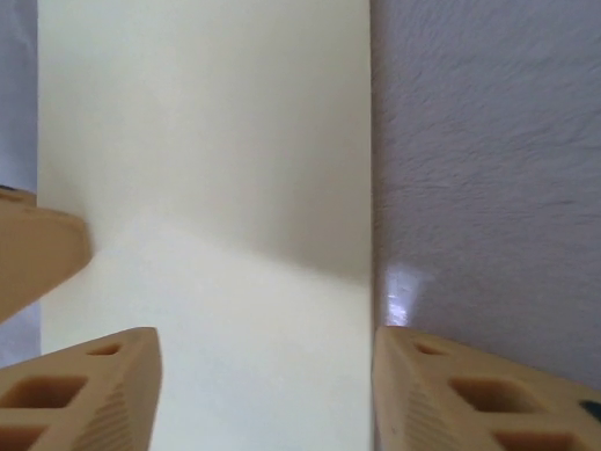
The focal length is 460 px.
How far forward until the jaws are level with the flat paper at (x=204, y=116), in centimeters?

~4.1 centimeters

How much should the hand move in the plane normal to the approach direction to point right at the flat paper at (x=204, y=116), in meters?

0.017 meters to the left, 0.036 meters up

